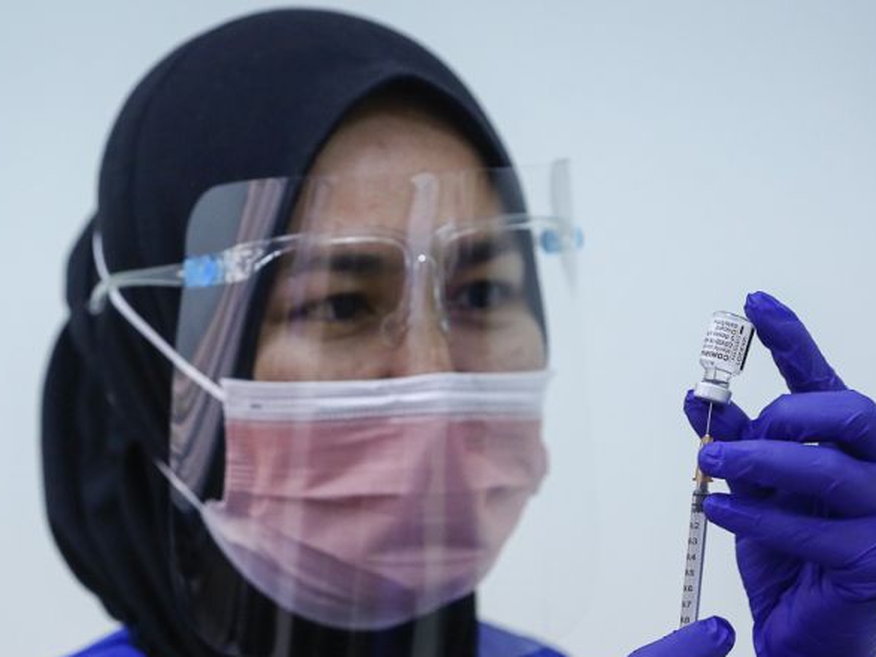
spatial distance the syringe at (711, 391) to the pink face mask at (376, 490): 18.2 centimeters.
